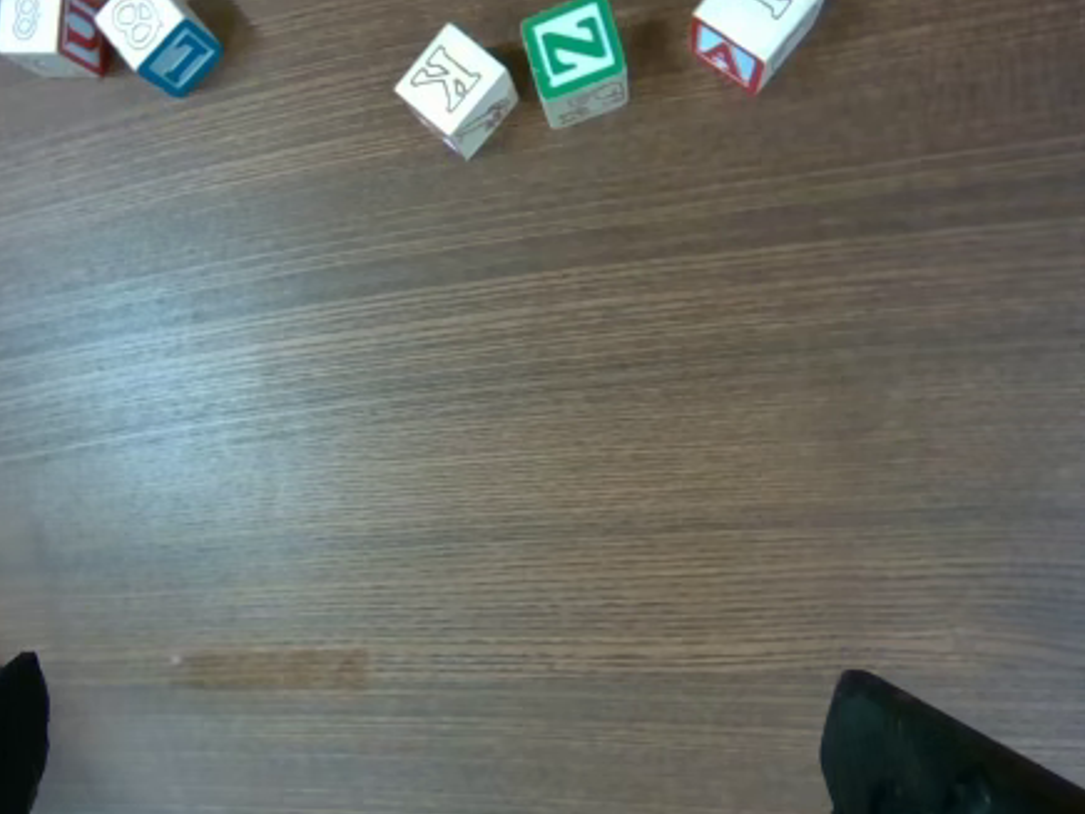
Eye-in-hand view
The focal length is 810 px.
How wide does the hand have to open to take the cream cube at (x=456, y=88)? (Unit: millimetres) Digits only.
36
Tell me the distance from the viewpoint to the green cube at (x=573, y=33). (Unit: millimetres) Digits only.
270
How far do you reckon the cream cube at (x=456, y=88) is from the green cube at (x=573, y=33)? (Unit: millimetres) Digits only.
43
